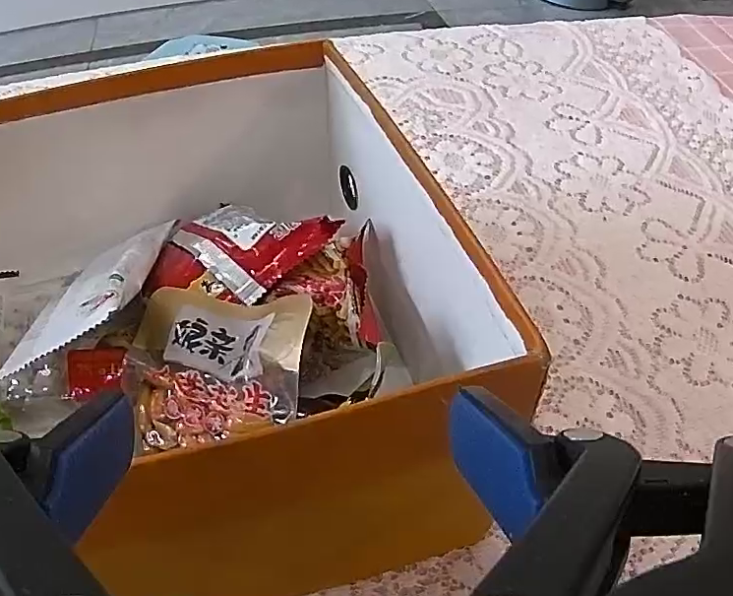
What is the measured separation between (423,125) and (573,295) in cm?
17.9

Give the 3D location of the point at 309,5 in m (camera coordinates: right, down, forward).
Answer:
(-0.124, -0.671, 1.598)

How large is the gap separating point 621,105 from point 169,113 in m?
0.351

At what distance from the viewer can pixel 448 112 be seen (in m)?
0.509

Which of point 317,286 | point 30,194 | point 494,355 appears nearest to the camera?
point 494,355

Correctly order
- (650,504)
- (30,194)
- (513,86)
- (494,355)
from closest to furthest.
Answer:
(650,504) < (494,355) < (30,194) < (513,86)

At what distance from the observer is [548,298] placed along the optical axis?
379 mm

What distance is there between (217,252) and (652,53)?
1.532 ft

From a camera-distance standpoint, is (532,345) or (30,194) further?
(30,194)

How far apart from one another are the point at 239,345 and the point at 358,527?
0.284ft

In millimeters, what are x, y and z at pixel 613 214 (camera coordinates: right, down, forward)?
(152, -49, 431)

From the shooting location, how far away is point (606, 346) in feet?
1.171

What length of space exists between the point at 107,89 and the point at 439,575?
0.257 metres

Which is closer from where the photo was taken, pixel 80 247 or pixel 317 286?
pixel 317 286

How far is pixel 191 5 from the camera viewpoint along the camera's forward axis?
1.600 meters

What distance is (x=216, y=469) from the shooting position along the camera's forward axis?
18.7 cm

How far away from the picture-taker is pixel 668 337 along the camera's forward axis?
36.1 centimetres

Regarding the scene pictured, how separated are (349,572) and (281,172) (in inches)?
8.22

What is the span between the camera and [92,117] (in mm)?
322

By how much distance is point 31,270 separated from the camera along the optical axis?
1.216ft

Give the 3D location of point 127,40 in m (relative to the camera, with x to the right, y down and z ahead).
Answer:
(-0.522, -0.563, 1.487)

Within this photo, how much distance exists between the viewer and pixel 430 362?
0.297m

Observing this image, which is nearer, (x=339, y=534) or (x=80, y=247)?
(x=339, y=534)
